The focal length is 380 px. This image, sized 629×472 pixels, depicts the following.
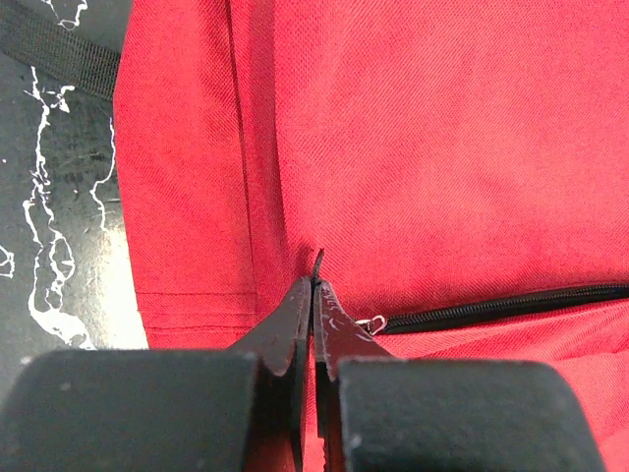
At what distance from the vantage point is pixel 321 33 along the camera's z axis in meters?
0.138

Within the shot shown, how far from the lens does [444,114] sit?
162 mm

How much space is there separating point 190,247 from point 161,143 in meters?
0.050

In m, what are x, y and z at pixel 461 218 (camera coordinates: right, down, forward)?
(0.065, -0.009, 0.172)

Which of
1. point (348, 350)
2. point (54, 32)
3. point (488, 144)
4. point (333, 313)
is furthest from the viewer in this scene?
point (54, 32)

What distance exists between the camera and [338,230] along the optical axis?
15.8 centimetres

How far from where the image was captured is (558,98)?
0.169 metres

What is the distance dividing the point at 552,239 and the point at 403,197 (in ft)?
0.254

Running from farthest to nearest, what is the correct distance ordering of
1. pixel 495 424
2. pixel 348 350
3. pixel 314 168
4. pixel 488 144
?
pixel 488 144
pixel 314 168
pixel 348 350
pixel 495 424

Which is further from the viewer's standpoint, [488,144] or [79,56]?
[79,56]

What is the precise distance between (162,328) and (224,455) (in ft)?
0.588

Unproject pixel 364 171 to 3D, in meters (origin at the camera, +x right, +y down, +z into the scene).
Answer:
(0.020, -0.028, 0.158)

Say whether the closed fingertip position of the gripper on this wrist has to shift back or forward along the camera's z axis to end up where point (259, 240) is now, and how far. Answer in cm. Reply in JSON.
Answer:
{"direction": "forward", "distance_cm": 2.6}

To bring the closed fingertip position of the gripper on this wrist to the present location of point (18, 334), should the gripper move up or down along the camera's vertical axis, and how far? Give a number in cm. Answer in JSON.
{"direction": "down", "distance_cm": 3.2}

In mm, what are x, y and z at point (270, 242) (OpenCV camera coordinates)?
(-19, 1, 165)

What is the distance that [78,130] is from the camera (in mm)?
204

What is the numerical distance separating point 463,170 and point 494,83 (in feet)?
0.131

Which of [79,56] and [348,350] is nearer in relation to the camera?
[348,350]

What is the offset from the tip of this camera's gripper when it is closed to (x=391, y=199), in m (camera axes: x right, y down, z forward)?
(0.034, -0.037, 0.014)

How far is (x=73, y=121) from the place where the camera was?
20.3 centimetres

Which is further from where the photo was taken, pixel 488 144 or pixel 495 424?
pixel 488 144

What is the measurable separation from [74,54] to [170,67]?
0.074 m

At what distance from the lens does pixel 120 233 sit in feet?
0.703

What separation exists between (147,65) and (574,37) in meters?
0.189

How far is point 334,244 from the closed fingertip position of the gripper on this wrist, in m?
0.022

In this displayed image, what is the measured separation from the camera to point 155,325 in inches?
7.60

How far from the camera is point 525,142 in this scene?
17.1cm
